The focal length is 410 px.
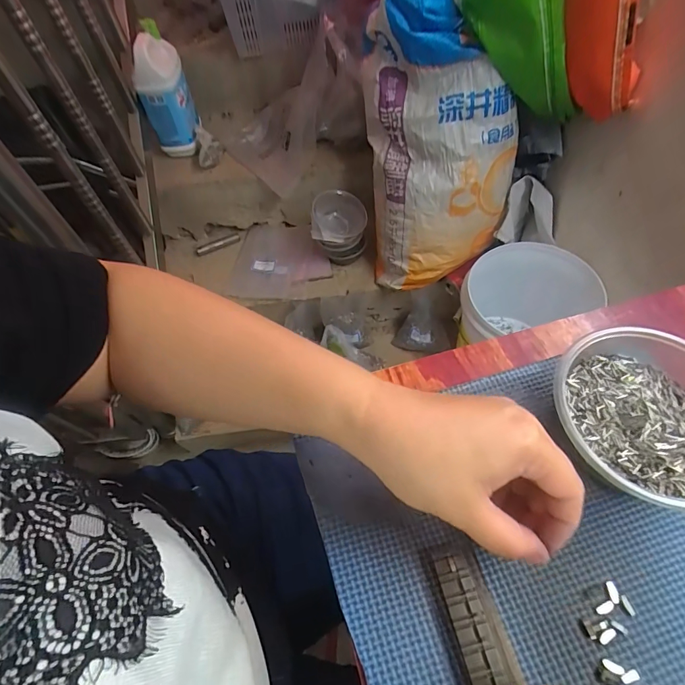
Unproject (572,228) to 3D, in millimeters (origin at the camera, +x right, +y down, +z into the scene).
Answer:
(513, -253, 904)

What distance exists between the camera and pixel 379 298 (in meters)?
1.04

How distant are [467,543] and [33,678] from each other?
0.709ft

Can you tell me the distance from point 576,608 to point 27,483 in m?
0.29

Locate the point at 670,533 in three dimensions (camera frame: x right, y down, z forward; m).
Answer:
(0.203, 0.118, 0.251)

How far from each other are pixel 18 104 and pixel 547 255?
0.93 m

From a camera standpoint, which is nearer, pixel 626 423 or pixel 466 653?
pixel 466 653

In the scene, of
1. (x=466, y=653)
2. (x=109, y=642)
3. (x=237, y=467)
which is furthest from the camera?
(x=237, y=467)

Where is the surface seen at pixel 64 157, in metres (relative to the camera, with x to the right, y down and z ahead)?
(-0.448, -0.297, 0.653)

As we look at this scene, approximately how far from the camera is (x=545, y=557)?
0.21m

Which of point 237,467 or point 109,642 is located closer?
point 109,642

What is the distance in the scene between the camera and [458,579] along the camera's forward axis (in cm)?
23.5

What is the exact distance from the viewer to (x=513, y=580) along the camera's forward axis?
243 millimetres

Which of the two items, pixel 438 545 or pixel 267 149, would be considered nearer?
pixel 438 545

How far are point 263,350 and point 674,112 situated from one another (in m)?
0.76

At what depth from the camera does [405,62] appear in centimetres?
71.7

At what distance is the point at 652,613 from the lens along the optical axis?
23.2 cm

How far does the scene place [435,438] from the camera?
19.2 centimetres

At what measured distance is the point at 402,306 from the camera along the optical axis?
108.4cm

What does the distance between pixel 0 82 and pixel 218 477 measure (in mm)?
604

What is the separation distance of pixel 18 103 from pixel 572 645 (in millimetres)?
850

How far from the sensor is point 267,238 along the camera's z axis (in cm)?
114.2

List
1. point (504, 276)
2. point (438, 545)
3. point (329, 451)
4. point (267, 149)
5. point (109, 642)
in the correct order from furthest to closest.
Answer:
point (267, 149) > point (504, 276) > point (329, 451) > point (438, 545) > point (109, 642)
